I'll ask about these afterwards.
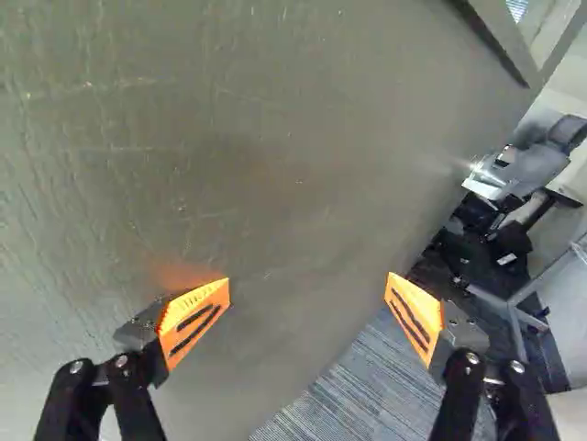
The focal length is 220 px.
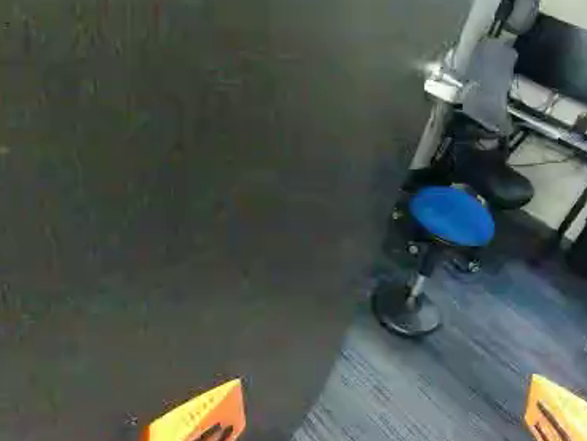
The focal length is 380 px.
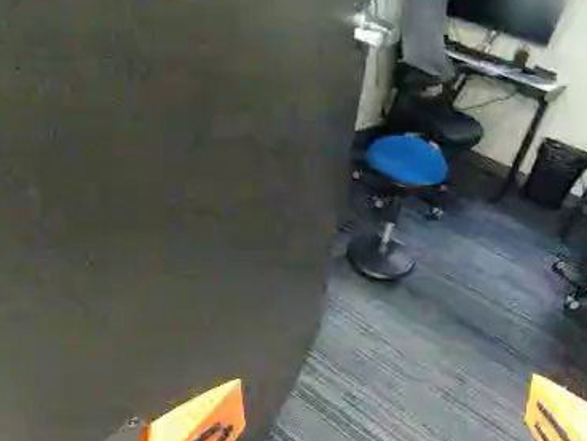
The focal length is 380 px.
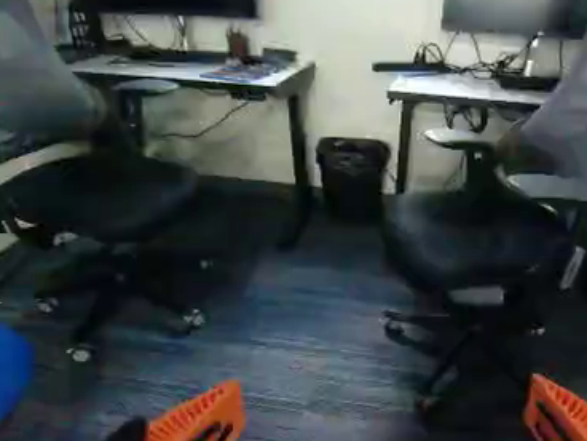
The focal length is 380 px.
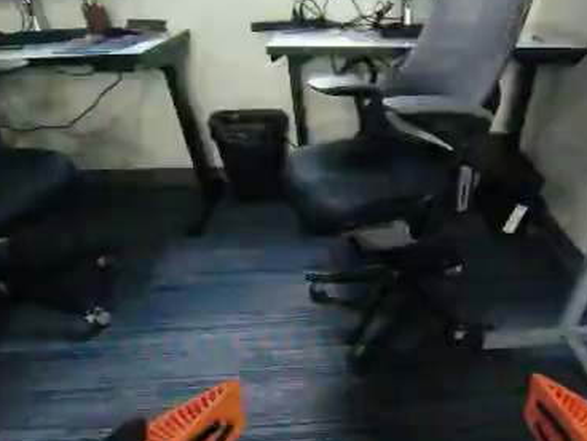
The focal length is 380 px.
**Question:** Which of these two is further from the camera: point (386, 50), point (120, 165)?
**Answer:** Point (120, 165), by depth.

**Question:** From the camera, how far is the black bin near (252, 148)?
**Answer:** It's about 2.06 m away.

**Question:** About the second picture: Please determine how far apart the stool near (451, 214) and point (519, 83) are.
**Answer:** Approximately 2.07 m.

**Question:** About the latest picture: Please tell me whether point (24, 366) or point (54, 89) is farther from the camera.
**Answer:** Point (54, 89) is further.

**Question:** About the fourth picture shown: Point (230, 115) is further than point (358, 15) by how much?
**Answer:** 0.50 m, approximately.

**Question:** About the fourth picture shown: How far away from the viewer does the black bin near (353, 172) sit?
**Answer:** Somewhere near 2.01 m.

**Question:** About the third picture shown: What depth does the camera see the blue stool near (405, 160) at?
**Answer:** Around 1.45 m.

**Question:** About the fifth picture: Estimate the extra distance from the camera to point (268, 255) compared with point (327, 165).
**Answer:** About 0.58 m.

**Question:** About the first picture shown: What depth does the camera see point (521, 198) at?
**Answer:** Around 1.32 m.

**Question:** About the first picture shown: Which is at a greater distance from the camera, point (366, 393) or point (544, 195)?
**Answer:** I'd go with point (544, 195).

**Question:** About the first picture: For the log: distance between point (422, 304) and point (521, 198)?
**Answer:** ~1.76 m

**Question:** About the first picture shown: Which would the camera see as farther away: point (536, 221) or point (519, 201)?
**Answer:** I'd go with point (536, 221).

